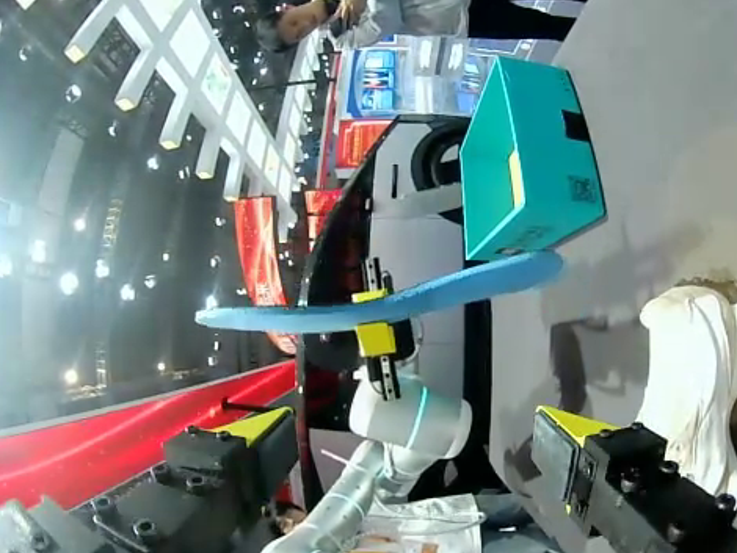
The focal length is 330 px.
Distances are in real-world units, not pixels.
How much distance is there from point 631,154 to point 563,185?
11.4 centimetres

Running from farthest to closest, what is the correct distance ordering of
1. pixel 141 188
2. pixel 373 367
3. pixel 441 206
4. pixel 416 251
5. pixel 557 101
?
1. pixel 141 188
2. pixel 416 251
3. pixel 441 206
4. pixel 557 101
5. pixel 373 367

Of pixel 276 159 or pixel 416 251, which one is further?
pixel 276 159

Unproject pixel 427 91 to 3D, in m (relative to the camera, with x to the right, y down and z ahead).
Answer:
(0.984, -3.483, 5.485)

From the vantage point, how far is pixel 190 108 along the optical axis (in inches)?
199.54

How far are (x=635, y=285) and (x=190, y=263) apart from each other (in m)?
6.489

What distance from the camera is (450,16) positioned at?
96.2cm

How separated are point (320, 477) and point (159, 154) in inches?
218.12

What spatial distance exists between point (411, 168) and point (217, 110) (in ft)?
16.980

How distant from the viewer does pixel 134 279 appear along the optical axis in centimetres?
446.8

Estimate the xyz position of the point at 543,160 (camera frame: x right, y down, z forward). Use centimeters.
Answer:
(24.4, -17.1, 40.9)

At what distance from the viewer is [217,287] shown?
6.259 metres

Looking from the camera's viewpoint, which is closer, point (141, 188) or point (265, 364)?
point (141, 188)

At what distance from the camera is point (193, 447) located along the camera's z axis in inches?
2.70

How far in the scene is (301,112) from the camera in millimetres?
6975

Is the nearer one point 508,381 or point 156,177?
point 508,381

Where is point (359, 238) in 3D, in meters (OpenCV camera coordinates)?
(-0.077, -0.323, 2.850)

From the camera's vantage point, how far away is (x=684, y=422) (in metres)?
0.142

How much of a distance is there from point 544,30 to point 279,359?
6.937 meters

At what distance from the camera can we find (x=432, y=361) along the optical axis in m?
2.665

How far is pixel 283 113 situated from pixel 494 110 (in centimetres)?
754.7

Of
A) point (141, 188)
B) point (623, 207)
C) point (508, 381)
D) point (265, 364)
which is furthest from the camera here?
point (265, 364)

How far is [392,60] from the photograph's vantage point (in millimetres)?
6058
